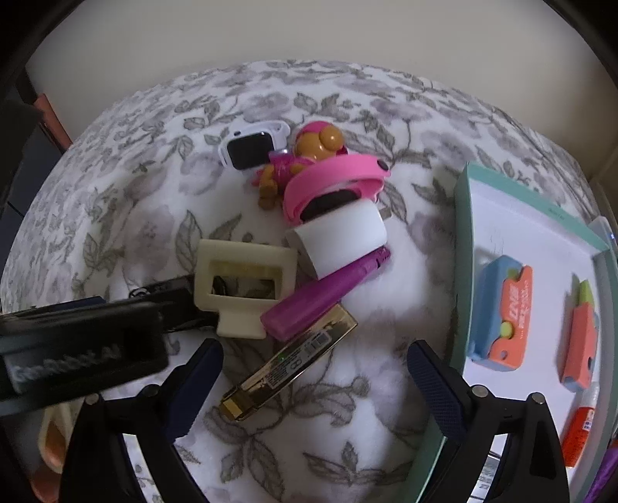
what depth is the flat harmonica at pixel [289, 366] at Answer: 103 millimetres
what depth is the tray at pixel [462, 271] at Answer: 120 millimetres
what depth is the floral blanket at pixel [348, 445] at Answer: 102 millimetres
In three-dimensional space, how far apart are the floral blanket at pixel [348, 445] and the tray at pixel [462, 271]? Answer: 116 millimetres
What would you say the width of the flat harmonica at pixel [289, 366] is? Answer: 14 millimetres
